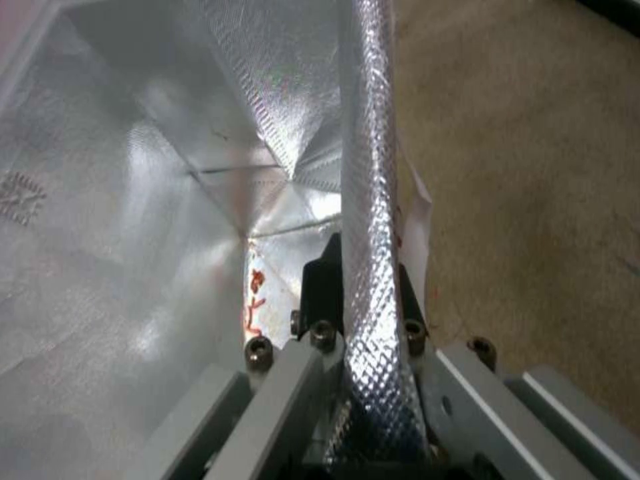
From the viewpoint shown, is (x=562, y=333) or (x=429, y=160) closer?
(x=562, y=333)

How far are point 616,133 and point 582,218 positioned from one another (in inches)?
7.81

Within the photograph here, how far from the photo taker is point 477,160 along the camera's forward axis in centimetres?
70.8

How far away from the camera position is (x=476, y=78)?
0.85 m

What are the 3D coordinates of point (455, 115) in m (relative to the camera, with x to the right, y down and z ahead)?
(0.333, -0.229, 0.797)

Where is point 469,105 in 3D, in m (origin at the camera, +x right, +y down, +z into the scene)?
(0.371, -0.252, 0.804)

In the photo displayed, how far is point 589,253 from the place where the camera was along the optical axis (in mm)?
545

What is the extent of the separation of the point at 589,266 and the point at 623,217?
0.355ft

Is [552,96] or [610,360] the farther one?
[552,96]

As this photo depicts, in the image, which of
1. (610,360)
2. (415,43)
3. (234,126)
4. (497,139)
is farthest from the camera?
(415,43)

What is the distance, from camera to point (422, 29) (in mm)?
1028

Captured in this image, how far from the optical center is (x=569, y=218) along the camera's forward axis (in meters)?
0.59

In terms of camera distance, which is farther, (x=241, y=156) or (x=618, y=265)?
(x=618, y=265)

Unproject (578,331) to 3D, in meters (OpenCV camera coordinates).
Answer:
(0.391, 0.104, 0.484)

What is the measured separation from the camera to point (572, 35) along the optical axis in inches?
32.66

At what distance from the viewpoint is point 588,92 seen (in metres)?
0.72

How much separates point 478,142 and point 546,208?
0.616 feet

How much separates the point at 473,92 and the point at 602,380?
0.57 meters

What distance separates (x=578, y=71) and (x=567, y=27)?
15.4 cm

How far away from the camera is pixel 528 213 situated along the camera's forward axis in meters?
0.61

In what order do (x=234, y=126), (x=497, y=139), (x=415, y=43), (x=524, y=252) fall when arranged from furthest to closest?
(x=415, y=43)
(x=497, y=139)
(x=524, y=252)
(x=234, y=126)

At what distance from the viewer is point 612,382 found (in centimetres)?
44.1

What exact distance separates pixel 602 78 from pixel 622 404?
591 mm
